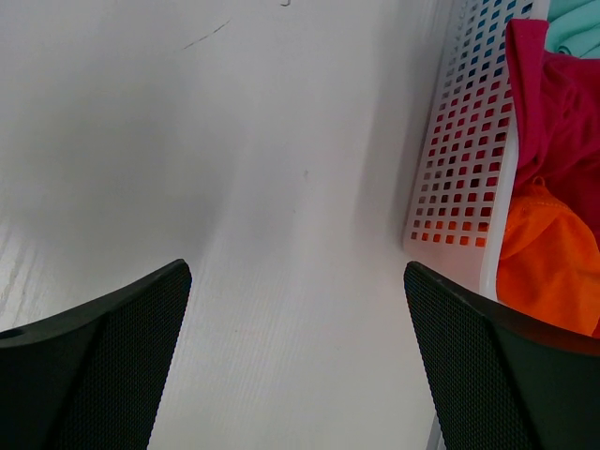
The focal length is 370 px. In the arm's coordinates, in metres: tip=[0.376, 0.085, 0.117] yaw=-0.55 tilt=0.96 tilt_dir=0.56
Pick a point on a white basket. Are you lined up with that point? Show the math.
White basket: at (467, 166)
Spot straight below the gripper: (212, 244)
Error right in the image: about 0.169 m
Error up in the image: about 0.054 m
Image right, in the arm's axes = (cos(yaw), sin(yaw)) = (cos(-0.55), sin(-0.55)) = (0.853, -0.523)
Image up, in the arm's axes = (-sin(yaw), cos(yaw)) = (0.523, 0.853)
Move = error right * image right + error up * image up = 0.169 * (0.853, -0.523) + 0.054 * (0.523, 0.853) = (0.172, -0.042) m
New position = tip + move = (0.376, 0.085) + (0.172, -0.042) = (0.548, 0.043) m
Distance to move = sqrt(0.172^2 + (-0.042)^2) = 0.177 m
Lined up (within 0.02 m)? 0.177 >= 0.02, so no
